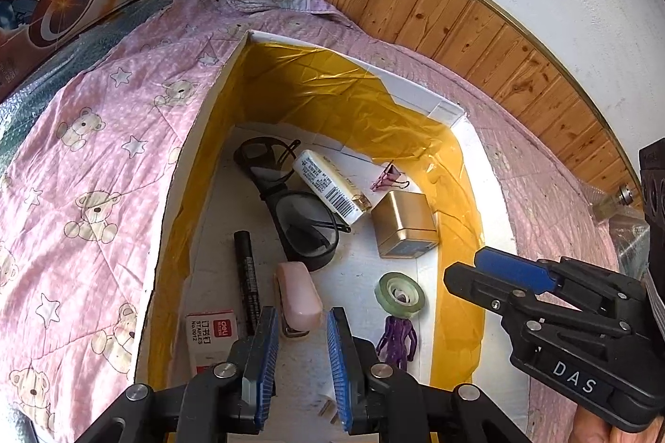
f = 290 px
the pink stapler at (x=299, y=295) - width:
2.9 centimetres
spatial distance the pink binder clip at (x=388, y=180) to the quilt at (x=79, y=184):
32.6 centimetres
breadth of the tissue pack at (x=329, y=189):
2.7 centimetres
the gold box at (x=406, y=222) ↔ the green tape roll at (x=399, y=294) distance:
6.8 centimetres
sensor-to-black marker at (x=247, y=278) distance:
22.8 centimetres
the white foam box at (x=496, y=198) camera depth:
19.8 centimetres
